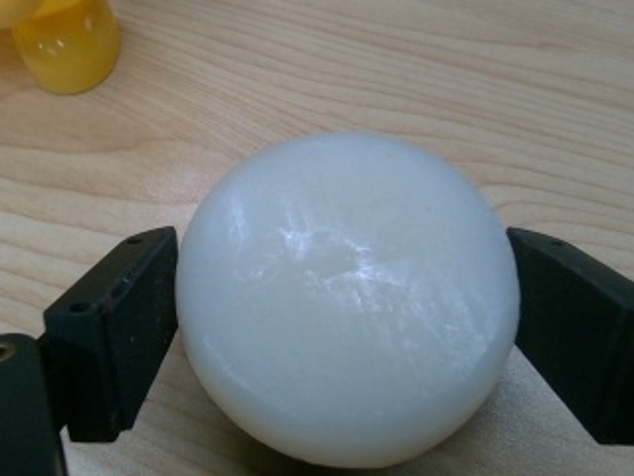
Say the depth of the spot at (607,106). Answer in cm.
Approximately 14.6 centimeters.
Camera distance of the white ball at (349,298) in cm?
Approximately 6.9 centimeters.
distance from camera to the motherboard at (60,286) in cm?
Can't see any motherboard.
